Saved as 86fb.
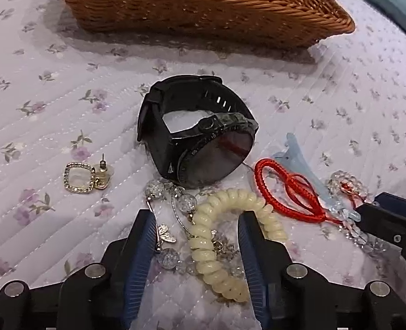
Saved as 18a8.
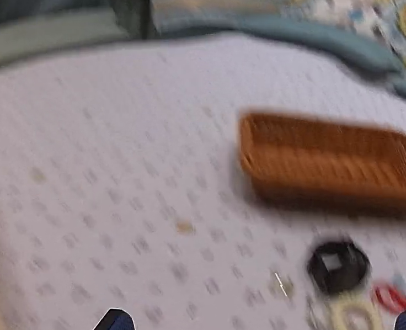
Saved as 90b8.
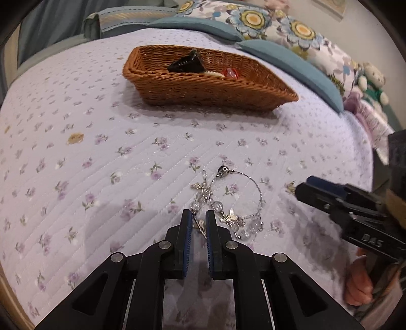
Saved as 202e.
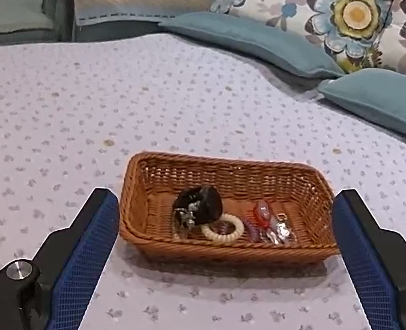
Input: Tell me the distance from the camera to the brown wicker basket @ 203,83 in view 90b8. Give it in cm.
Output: 16.6 centimetres
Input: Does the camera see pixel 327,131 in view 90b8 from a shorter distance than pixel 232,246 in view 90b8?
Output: No
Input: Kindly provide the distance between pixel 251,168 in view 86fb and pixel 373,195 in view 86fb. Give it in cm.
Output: 10.6 centimetres
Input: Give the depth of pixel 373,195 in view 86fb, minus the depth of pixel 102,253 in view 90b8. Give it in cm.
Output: 10.0 centimetres
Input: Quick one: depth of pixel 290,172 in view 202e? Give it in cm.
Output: 57.2 centimetres
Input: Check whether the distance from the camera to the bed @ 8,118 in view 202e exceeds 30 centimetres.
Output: Yes
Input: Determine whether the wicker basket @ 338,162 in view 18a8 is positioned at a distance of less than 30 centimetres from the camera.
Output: No
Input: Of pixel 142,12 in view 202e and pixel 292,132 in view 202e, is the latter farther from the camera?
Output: No
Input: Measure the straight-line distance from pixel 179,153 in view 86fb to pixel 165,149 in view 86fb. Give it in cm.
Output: 0.7 centimetres
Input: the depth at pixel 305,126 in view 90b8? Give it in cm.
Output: 28.1 centimetres
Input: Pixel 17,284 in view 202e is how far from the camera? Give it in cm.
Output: 8.5 centimetres
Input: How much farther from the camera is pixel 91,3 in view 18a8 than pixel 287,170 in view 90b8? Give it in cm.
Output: 191.8 centimetres
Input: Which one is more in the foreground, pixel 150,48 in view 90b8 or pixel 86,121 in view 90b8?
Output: Pixel 86,121 in view 90b8
